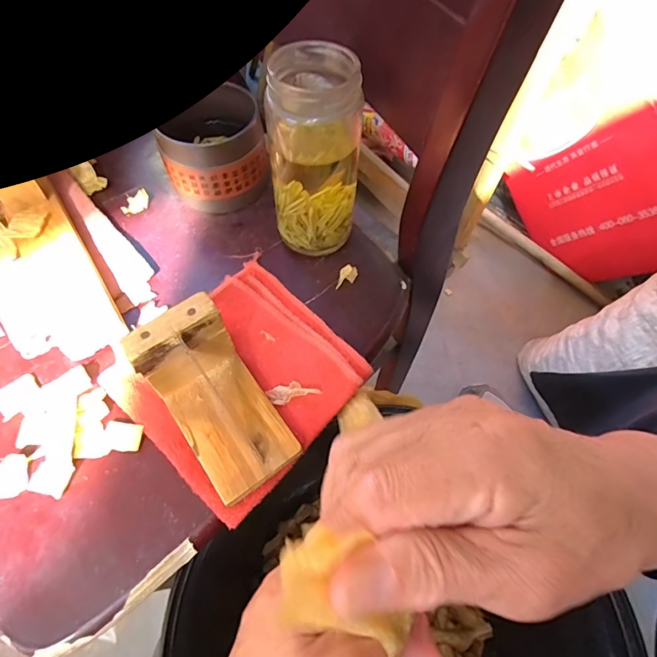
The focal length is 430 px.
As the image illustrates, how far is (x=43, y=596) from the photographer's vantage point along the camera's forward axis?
0.845 ft

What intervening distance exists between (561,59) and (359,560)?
2.573 ft

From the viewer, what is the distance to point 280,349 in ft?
1.106

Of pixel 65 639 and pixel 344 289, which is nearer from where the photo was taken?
pixel 65 639

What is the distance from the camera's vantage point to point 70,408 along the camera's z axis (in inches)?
12.25

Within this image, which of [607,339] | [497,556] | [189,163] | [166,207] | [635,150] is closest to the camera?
[497,556]

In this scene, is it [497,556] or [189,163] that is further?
[189,163]

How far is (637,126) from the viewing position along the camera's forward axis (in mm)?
662

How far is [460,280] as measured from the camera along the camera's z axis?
0.926m

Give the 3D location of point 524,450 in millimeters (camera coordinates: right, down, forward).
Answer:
(61, 38, 132)

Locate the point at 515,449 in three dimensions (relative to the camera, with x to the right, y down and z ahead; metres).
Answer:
(0.058, 0.037, 0.132)

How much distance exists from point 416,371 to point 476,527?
0.703 m

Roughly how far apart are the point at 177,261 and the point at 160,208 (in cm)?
7.4

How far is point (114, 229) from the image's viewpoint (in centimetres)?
39.8

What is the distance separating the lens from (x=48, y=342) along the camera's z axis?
0.337m

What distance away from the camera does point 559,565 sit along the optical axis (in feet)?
0.422

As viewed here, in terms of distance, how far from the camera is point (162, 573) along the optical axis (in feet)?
0.893

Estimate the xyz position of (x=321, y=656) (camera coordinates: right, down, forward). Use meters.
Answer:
(-0.002, 0.109, 0.142)

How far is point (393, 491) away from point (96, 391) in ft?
0.894

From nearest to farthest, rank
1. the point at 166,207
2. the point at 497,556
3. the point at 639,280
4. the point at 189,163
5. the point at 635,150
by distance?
the point at 497,556 → the point at 189,163 → the point at 166,207 → the point at 635,150 → the point at 639,280

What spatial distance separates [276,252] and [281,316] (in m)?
0.073

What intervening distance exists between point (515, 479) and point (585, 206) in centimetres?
83.9

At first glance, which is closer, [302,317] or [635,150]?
[302,317]
